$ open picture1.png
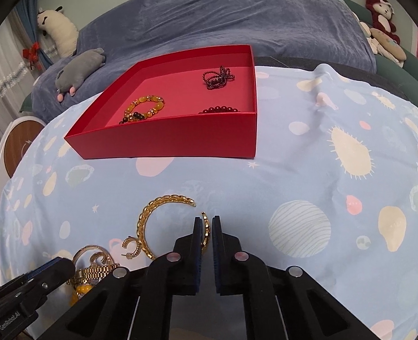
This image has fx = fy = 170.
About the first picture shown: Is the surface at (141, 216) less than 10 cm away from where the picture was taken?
No
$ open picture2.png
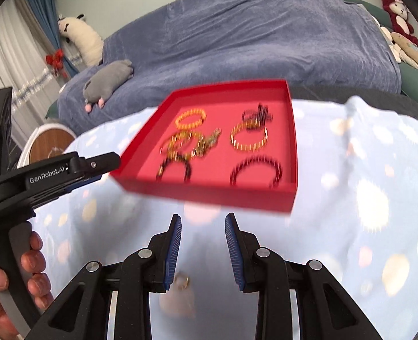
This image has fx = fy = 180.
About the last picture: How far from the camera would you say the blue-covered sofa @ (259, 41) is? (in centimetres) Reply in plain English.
Roughly 82 cm.
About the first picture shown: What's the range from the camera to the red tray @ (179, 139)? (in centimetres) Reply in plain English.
15 cm.
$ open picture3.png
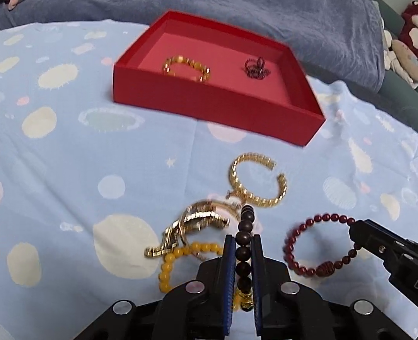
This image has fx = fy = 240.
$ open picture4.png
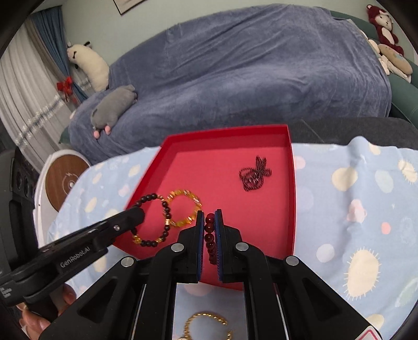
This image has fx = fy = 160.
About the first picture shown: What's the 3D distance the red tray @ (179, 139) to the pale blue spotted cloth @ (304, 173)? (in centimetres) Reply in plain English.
It's about 12 cm.
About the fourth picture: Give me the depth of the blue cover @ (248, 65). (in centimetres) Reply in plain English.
About 80 cm.
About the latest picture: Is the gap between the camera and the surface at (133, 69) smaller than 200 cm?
Yes
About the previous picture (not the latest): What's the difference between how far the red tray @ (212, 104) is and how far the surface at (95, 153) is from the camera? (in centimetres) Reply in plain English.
About 4 cm further away.
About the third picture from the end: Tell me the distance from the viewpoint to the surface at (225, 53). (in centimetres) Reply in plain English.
82 cm from the camera.
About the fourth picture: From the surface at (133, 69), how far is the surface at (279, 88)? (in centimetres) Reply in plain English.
Estimated: 122 cm.
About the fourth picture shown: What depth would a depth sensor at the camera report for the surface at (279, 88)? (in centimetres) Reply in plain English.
Close to 62 cm.
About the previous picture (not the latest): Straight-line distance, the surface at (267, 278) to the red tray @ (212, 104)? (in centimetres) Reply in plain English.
approx 20 cm
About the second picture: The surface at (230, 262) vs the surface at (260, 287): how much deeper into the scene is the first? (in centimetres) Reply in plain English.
9 cm more distance.
